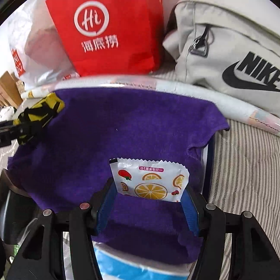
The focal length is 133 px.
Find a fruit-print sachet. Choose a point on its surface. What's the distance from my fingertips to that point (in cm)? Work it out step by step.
Where the fingertips would meet: at (149, 182), depth: about 12.9 cm
Fruit-print sachet: at (149, 179), depth: about 10.1 cm
Ahead = object depth - fingertip depth = 10.1 - 12.9 = -2.8 cm
Right of the fingertips: about 0.0 cm
Down from the fingertips: about -1.1 cm
Straight-line distance = sqrt(ahead^2 + right^2 + down^2) = sqrt((-2.8)^2 + 0.0^2 + (-1.1)^2) = 3.0 cm
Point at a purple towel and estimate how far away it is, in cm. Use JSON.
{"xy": [112, 134], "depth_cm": 19.8}
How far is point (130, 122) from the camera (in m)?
0.204
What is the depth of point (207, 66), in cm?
17.0
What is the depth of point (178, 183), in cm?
9.8
